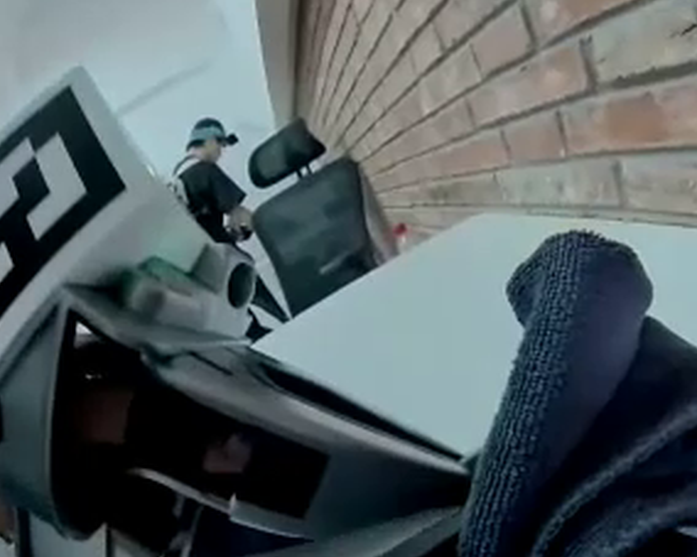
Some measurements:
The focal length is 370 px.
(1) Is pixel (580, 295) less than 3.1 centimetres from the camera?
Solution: No
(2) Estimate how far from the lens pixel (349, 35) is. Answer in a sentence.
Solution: Relative to the camera, pixel (349, 35) sits at a depth of 83.1 centimetres.
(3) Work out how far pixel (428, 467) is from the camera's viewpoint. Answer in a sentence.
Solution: The distance from the camera to pixel (428, 467) is 10.6 centimetres.
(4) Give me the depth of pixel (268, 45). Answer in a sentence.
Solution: The image puts pixel (268, 45) at a depth of 124.9 centimetres.
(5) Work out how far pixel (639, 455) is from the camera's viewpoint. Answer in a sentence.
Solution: From the viewpoint of this photo, pixel (639, 455) is 5.0 centimetres away.
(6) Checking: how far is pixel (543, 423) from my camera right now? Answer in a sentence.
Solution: Pixel (543, 423) is at a depth of 6.0 centimetres.
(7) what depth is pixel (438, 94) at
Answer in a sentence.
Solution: The distance from the camera to pixel (438, 94) is 57.2 centimetres.
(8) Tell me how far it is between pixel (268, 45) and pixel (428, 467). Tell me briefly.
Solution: Straight-line distance, pixel (268, 45) to pixel (428, 467): 145.1 centimetres.
